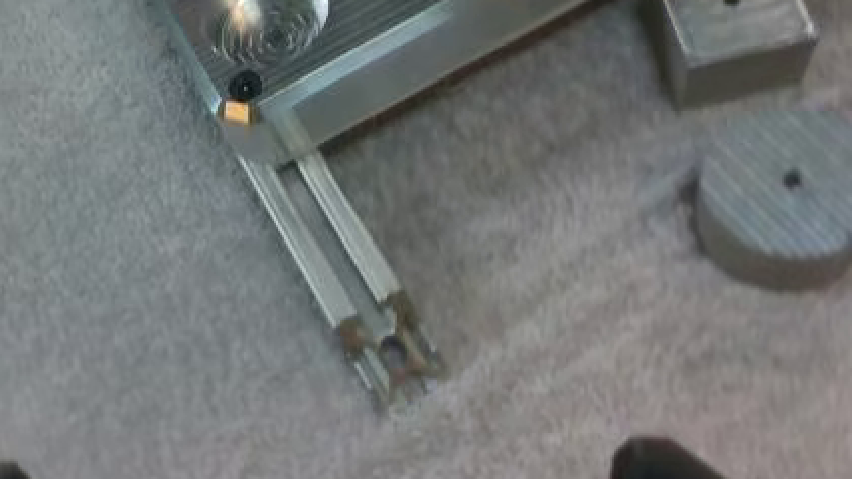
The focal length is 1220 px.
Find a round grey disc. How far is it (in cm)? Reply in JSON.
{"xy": [792, 182], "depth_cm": 35.7}
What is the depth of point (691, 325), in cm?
37.0
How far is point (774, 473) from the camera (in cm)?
34.6
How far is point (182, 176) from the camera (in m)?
0.431
